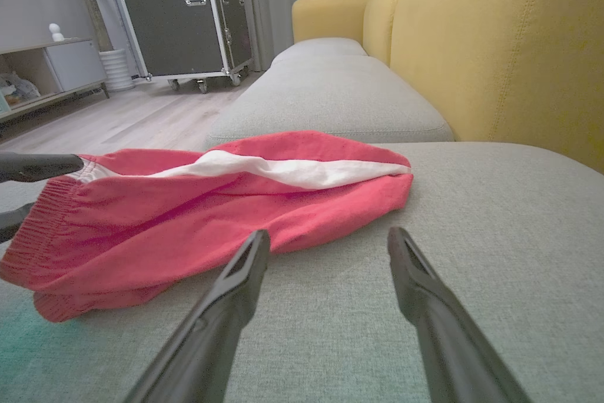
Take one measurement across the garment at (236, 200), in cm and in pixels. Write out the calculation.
Real span ≈ 31.2 cm
Edge pixels: (5, 253), (408, 162)
Span in pixels = √((408 - 5)² + (253 - 162)²) = 413 px
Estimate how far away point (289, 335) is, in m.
0.17
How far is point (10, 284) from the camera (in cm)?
21.0
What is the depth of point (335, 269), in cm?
21.3
